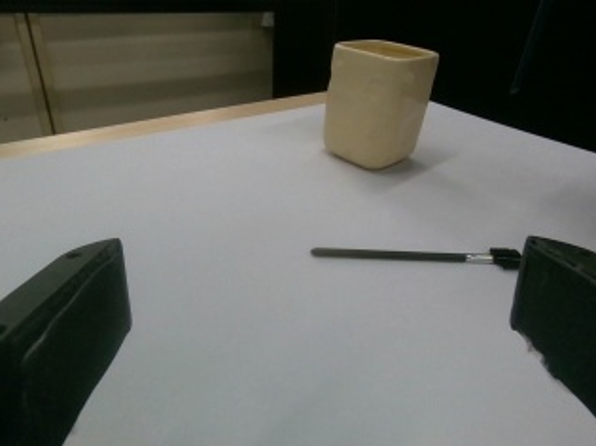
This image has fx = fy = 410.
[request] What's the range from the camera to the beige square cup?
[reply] Approximately 361 millimetres
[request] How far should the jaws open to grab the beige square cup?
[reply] Approximately 98 millimetres
